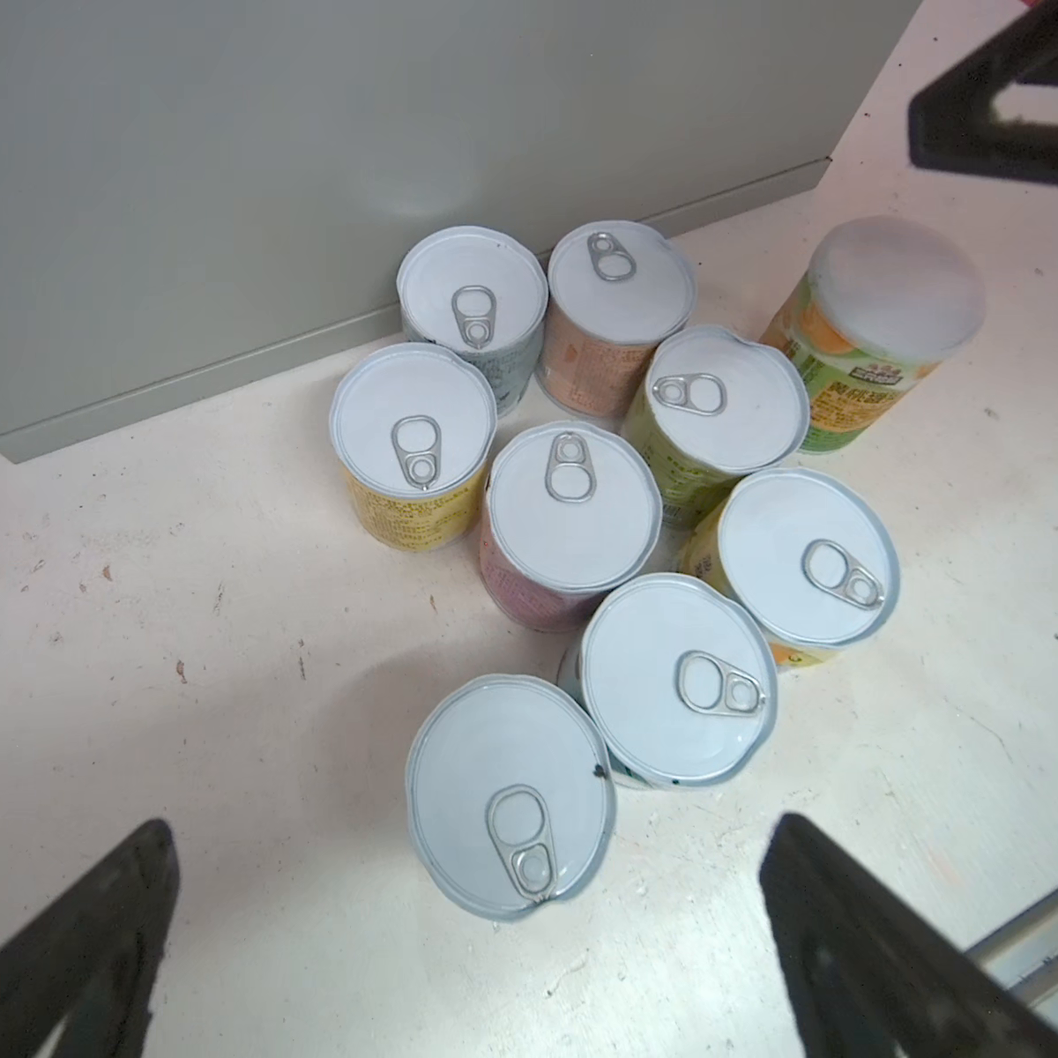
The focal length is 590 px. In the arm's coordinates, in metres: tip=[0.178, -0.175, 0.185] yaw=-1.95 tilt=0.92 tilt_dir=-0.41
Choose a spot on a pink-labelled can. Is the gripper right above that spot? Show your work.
Pink-labelled can: at (574, 494)
Spot straight below the gripper: (444, 845)
Gap right in the image: about 0.055 m
Gap up in the image: about 0.125 m
Image right, in the arm's axes = (cos(yaw), sin(yaw)) = (cos(-1.95), sin(-1.95)) = (-0.370, -0.929)
Image up, in the arm's axes = (-sin(yaw), cos(yaw)) = (0.929, -0.370)
Move = gap right * image right + gap up * image up = 0.055 * (-0.370, -0.929) + 0.125 * (0.929, -0.370) = (0.096, -0.097) m
Target = tip + move = (0.178, -0.175) + (0.096, -0.097) = (0.274, -0.272) m
Length of the move = sqrt(0.096^2 + (-0.097)^2) = 0.136 m
Lined up (within 0.02 m)? 0.136 >= 0.02, so no
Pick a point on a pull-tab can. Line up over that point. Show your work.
Pull-tab can: at (791, 548)
Spot straight below the gripper: (444, 845)
Gap right in the image: about 0.143 m
Gap up in the image: about 0.102 m
Image right, in the arm's axes = (cos(yaw), sin(yaw)) = (cos(-1.95), sin(-1.95)) = (-0.370, -0.929)
Image up, in the arm's axes = (-sin(yaw), cos(yaw)) = (0.929, -0.370)
Move = gap right * image right + gap up * image up = 0.143 * (-0.370, -0.929) + 0.102 * (0.929, -0.370) = (0.042, -0.171) m
Target = tip + move = (0.178, -0.175) + (0.042, -0.171) = (0.220, -0.346) m
Length of the move = sqrt(0.042^2 + (-0.171)^2) = 0.176 m
Lined up before moving (within 0.02 m)? 0.176 >= 0.02, so no
